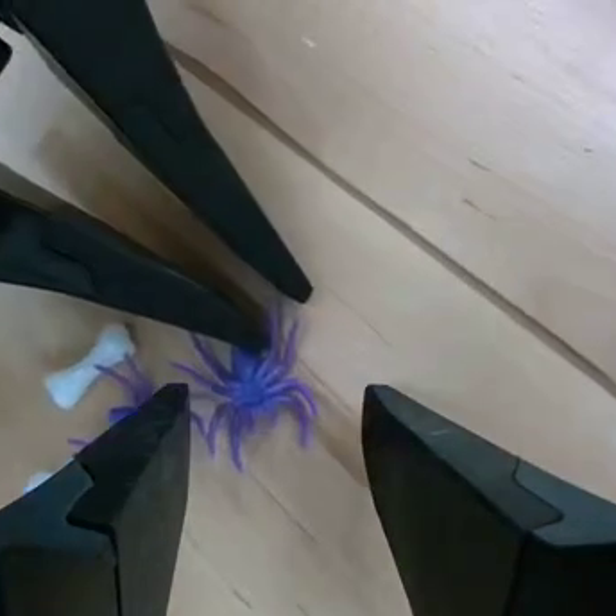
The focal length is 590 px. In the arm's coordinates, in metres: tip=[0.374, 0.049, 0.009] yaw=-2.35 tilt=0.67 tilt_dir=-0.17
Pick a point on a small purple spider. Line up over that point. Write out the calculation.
Small purple spider: at (248, 387)
Going straight down, the gripper lands at: (311, 417)
Gap right in the image ≈ -0.014 m
Gap up in the image ≈ 0.006 m
Image right, in the arm's axes = (cos(yaw), sin(yaw)) = (cos(-2.35), sin(-2.35)) = (-0.703, -0.711)
Image up, in the arm's axes = (-sin(yaw), cos(yaw)) = (0.711, -0.703)
Move = gap right × image right + gap up × image up = -0.014 × (-0.703, -0.711) + 0.006 × (0.711, -0.703) = (0.014, 0.006) m
New position = tip + move = (0.374, 0.049) + (0.014, 0.006) = (0.388, 0.055) m
Length of the move = √(0.014² + 0.006²) = 0.015 m
Lined up before moving (within 0.02 m)? 0.015 < 0.02, so yes
